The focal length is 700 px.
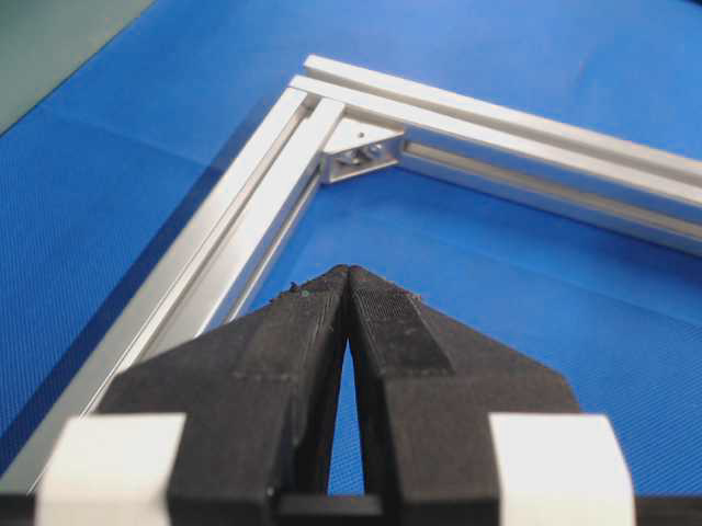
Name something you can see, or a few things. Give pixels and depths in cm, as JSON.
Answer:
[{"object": "corner bracket", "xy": [363, 155], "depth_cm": 29.8}]

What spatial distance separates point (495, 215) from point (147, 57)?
7.57 inches

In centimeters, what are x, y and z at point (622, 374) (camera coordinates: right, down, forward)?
(10.3, 4.2, 25.4)

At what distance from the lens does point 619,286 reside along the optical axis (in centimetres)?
28.2

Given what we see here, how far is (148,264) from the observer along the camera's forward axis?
0.268m

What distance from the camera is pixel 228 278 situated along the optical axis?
0.754 feet

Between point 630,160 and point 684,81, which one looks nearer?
point 630,160

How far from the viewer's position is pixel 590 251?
0.293 metres

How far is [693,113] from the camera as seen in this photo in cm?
36.9

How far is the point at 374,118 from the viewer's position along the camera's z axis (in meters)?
0.302

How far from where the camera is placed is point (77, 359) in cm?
23.9

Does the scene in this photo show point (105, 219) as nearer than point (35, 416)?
No

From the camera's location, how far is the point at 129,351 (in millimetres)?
210

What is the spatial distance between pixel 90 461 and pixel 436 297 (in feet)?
0.700

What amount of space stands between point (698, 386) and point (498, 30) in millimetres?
230

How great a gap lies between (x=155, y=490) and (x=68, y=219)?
0.239 meters

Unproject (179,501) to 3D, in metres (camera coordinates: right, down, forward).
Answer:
(-0.014, 0.021, 0.061)

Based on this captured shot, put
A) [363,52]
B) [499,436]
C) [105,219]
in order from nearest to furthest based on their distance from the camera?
1. [499,436]
2. [105,219]
3. [363,52]
